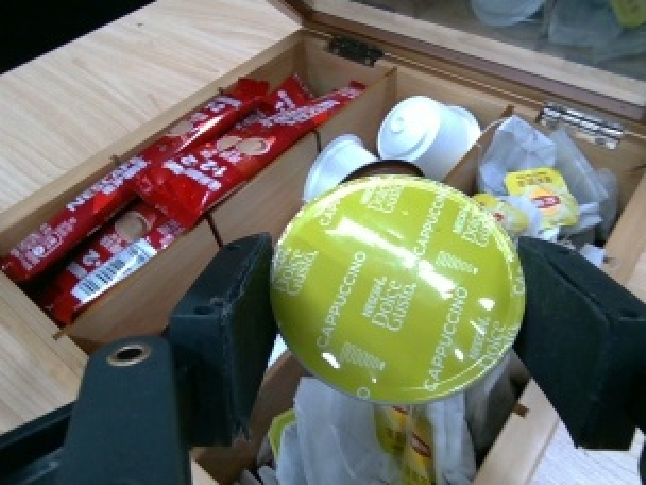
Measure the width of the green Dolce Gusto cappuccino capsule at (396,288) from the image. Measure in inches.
Approx. 1.8 in
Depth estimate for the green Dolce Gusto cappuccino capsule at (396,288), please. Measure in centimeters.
Approx. 8.1 cm
